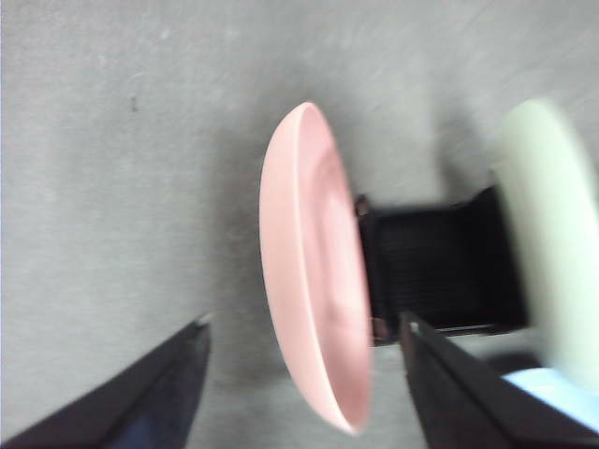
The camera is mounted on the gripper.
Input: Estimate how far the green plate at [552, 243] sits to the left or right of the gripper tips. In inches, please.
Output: right by 4.7
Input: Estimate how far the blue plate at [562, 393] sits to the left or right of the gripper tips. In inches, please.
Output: right by 8.2
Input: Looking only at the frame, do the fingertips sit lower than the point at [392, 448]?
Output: no
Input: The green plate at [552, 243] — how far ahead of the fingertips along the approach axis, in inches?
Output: 3.5
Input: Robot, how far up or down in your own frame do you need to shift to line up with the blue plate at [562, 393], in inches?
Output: down by 7.2
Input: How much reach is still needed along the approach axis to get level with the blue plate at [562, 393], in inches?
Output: 6.9
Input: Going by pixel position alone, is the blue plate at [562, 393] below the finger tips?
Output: yes
